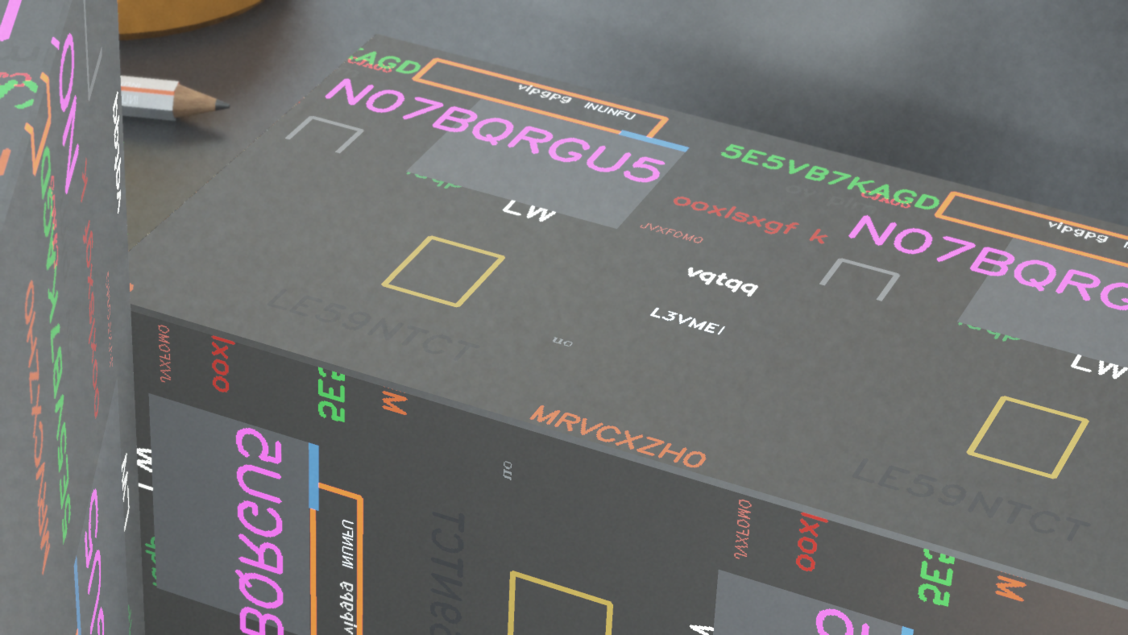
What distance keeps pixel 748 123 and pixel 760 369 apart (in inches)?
9.84

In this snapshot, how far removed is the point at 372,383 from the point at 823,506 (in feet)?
0.258

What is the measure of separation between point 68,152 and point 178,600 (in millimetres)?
132

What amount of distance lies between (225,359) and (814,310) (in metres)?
0.101

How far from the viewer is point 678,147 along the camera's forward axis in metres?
0.576

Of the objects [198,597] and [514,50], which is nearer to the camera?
[198,597]

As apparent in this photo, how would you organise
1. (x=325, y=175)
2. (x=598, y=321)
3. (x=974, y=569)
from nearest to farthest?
(x=974, y=569), (x=598, y=321), (x=325, y=175)

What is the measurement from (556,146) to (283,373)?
0.279ft

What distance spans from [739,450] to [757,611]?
0.026 m

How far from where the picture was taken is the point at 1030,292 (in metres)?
0.538

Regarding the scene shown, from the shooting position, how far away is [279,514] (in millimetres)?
532

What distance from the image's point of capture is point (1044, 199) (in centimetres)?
73.3

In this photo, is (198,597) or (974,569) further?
(198,597)

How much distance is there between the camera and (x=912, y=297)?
0.535 metres

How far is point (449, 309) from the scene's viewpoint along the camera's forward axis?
52.7cm

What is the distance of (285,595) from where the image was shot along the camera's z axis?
54.1cm

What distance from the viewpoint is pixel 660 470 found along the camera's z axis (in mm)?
491

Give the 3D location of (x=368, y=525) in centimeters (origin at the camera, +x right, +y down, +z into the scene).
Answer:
(-3.3, 3.5, 52.4)

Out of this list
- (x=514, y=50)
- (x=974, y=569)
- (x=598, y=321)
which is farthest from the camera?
(x=514, y=50)

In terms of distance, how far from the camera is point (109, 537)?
50.6 centimetres

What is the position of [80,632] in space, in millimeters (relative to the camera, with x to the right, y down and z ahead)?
(-74, 48, 474)

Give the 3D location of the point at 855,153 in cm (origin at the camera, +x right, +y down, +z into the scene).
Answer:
(7.0, -4.0, 74.8)
